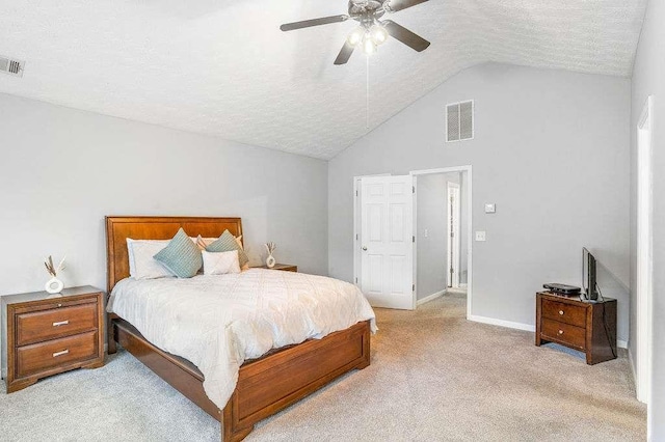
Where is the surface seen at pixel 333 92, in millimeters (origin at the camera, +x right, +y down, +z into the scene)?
(7, -1614, 4457)

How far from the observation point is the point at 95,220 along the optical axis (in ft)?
12.0

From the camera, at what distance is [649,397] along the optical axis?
85.7 inches

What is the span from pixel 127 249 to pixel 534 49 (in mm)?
4826

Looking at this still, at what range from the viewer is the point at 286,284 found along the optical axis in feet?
10.5

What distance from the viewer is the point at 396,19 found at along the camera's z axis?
11.4ft

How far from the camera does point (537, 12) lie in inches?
118

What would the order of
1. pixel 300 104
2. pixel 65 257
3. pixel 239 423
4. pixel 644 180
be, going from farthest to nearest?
pixel 300 104 → pixel 65 257 → pixel 644 180 → pixel 239 423

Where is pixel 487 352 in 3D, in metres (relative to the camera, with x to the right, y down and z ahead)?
(1.60, 1.36, 3.66)

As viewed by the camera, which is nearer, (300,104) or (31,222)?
(31,222)

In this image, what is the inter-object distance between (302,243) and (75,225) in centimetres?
319

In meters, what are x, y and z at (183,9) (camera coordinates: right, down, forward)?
(-1.13, -1.60, 2.68)

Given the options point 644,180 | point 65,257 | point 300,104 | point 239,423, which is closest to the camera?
point 239,423

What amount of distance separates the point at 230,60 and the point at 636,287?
13.7 feet

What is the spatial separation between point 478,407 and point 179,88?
3890 mm

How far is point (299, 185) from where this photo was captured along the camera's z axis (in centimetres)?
588

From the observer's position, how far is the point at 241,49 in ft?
10.8

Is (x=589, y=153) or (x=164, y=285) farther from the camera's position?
(x=589, y=153)

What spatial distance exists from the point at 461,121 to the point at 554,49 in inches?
56.1

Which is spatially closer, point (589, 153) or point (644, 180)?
point (644, 180)

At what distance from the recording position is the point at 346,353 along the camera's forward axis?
3070 millimetres

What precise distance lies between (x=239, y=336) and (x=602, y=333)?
342 cm

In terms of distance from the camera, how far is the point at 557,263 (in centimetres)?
418
